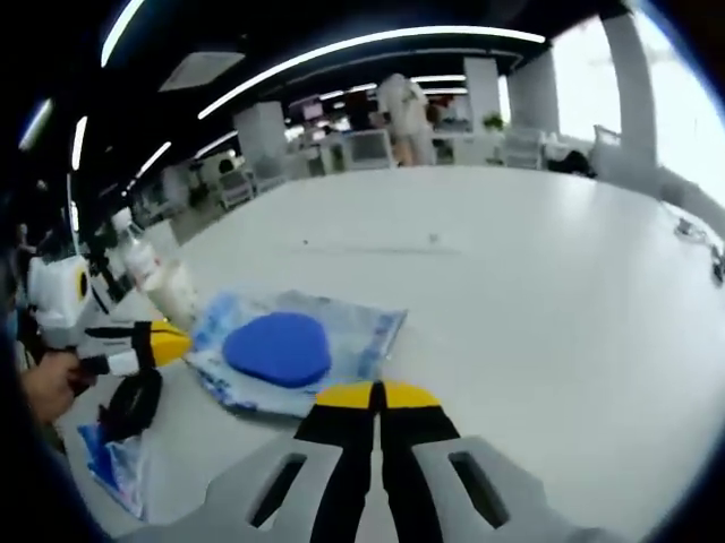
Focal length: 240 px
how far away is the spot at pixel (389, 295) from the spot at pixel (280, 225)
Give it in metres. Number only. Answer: 0.35
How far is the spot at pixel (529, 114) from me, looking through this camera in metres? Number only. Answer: 3.07
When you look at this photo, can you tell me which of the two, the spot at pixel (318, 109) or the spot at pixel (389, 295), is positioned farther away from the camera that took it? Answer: spot at pixel (318, 109)
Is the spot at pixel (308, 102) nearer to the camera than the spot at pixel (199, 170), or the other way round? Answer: spot at pixel (308, 102)
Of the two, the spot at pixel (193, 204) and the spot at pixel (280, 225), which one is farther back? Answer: spot at pixel (193, 204)
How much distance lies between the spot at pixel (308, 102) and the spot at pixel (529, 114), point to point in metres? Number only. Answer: 3.94
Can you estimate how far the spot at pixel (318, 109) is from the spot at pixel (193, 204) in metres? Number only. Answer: 3.28
